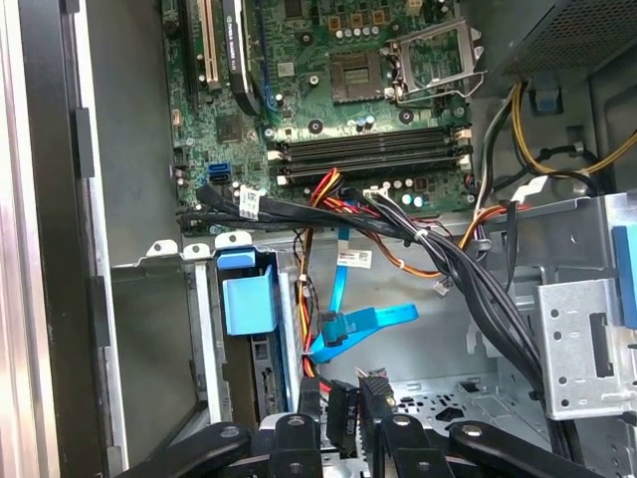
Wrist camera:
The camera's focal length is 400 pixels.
Is the surface at <100, 49> nearer to the point the photo was taken from than the surface at <335, 292>? Write 1 for yes and 0 for no.

1

Tell me the distance between the surface at <100, 397> and the surface at <100, 49>. Use centimeters.

approx. 18.7 centimeters

What's the distance between the surface at <360, 198> and the surface at <334, 83> in centimeters?

approx. 11.4 centimeters

depth from camera for the surface at <360, 198>
Use centimeters.

approx. 27.3 centimeters

Estimate how far from the lens the surface at <426, 130> is. Use centimeters.

approx. 31.5 centimeters

If I'm looking through this camera, how far away is the surface at <619, 295> in centimeters?

approx. 17.3 centimeters

